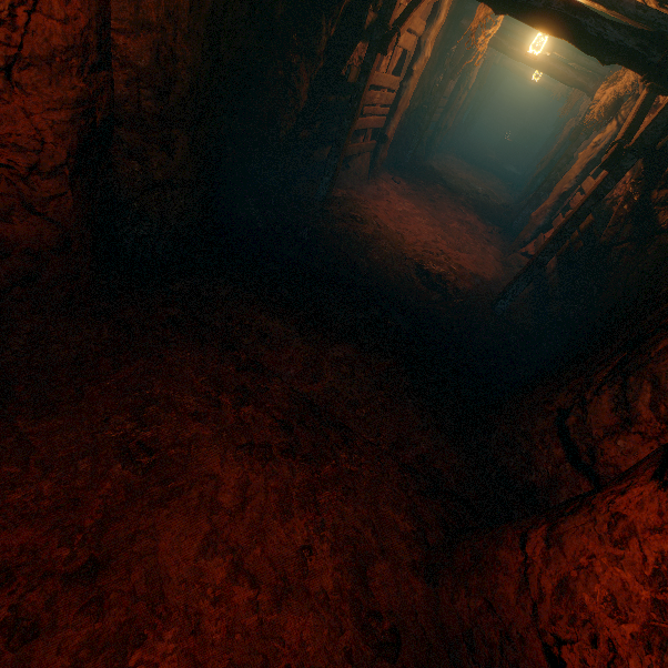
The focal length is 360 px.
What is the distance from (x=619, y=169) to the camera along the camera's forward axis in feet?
16.8

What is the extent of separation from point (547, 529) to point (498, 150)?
89.7ft

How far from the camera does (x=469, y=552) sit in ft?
9.10

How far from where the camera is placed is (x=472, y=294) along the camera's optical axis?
22.6 feet

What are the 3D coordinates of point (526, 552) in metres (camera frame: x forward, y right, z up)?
(2.46, 1.33, -1.51)

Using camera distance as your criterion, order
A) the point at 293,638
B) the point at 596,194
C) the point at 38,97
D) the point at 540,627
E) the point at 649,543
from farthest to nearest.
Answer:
the point at 596,194 → the point at 38,97 → the point at 293,638 → the point at 540,627 → the point at 649,543

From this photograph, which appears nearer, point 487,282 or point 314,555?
point 314,555

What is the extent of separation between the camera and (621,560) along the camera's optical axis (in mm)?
2031

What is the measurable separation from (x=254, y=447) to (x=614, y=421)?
9.80 feet

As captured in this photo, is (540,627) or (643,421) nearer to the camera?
(540,627)

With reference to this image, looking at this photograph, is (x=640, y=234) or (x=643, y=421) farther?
(x=640, y=234)

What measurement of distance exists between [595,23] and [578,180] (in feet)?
11.9

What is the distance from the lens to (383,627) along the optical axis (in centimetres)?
250

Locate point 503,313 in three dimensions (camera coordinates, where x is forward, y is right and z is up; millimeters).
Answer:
(6959, 3300, 404)

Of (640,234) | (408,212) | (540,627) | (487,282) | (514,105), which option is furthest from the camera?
(514,105)

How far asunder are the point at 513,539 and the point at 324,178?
6674 mm

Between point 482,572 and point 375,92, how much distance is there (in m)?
7.95

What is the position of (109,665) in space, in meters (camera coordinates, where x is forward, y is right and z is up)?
(1.88, -1.20, -1.77)

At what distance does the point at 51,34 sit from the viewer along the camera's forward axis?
2403 millimetres

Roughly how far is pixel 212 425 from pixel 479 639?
253cm

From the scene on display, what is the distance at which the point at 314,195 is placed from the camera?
7589 mm

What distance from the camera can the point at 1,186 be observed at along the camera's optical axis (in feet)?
8.65

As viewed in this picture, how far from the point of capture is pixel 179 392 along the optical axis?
323 centimetres
